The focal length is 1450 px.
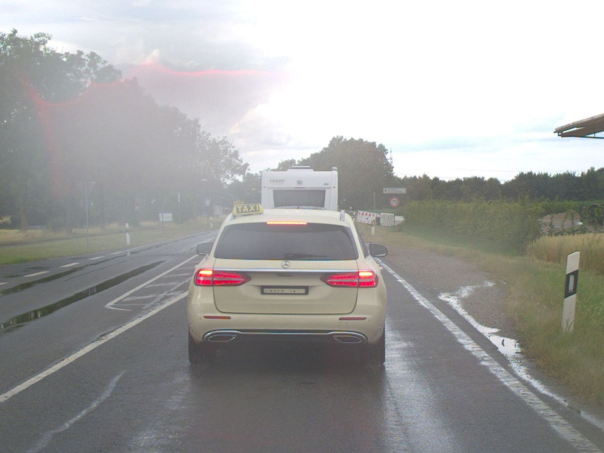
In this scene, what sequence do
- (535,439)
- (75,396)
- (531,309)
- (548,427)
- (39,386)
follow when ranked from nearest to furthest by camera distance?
(535,439) < (548,427) < (75,396) < (39,386) < (531,309)

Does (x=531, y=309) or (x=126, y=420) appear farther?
(x=531, y=309)

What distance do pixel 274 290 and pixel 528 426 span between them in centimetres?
330

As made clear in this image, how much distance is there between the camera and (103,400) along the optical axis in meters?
11.1

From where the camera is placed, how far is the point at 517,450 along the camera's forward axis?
8.78m

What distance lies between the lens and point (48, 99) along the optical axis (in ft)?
256

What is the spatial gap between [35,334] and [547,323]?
19.6 feet

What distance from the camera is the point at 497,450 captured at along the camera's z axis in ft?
28.9

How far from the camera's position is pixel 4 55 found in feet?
207

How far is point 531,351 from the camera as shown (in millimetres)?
14889

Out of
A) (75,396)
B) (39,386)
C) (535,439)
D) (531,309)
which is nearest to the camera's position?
(535,439)

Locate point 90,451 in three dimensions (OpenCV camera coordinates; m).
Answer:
(-1.30, 1.37, 8.87)

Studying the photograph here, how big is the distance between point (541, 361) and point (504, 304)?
7659 millimetres

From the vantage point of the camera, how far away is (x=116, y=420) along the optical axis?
1026 centimetres

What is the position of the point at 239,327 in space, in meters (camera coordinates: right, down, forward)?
(-0.54, 0.86, 12.46)

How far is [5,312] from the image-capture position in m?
21.4

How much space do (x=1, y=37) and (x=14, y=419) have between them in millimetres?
66824

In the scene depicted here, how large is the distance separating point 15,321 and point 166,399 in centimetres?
881

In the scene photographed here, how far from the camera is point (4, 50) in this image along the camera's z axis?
6381 centimetres

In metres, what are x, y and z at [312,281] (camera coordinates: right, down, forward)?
(0.09, 0.47, 12.56)

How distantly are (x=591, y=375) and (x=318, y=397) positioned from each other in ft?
7.53

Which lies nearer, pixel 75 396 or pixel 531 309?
pixel 75 396

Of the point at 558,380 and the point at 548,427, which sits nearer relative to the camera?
the point at 548,427
